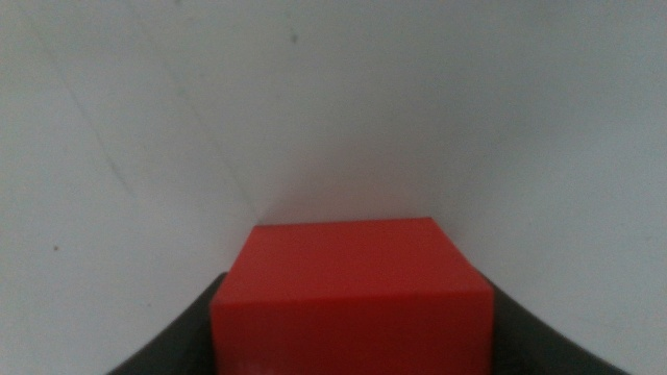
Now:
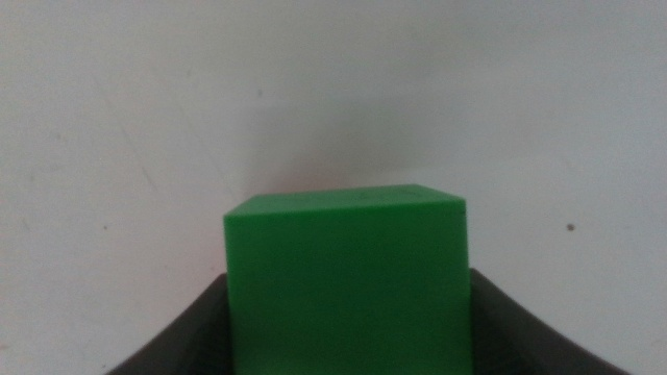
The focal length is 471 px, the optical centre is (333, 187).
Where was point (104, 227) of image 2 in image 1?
[63, 238]
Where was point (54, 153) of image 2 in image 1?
out of view
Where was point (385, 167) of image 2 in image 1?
[485, 156]
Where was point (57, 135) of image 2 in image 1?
out of view
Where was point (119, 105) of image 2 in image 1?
[76, 47]
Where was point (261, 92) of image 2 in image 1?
[304, 31]
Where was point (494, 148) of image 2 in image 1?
[651, 134]
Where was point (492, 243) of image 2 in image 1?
[627, 271]
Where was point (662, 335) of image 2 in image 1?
out of view
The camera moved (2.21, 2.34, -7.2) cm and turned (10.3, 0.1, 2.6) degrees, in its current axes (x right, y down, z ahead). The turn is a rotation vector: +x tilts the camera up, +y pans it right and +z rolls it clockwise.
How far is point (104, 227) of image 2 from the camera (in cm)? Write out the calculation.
Same point in image 1: (63, 238)
Lens distortion: small
Without the rotation = (63, 238) rotated by (-10.3, -0.1, -2.6) degrees = (56, 339)
Disparity in y = 339 - 227 = 112 px
Pixels from centre = 339 - 187 = 152 px
Depth = (focal length * move down - pixels from centre * move ahead) / disparity = (471 * 2.34 - 152 * (-7.2)) / 112 = (1102.14 - (-1094.4)) / 112 = 2196.54 / 112 = 19.6 cm
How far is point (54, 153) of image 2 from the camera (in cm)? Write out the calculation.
Same point in image 1: out of view, so can't triangulate
Estimated depth ~ 19.3 cm
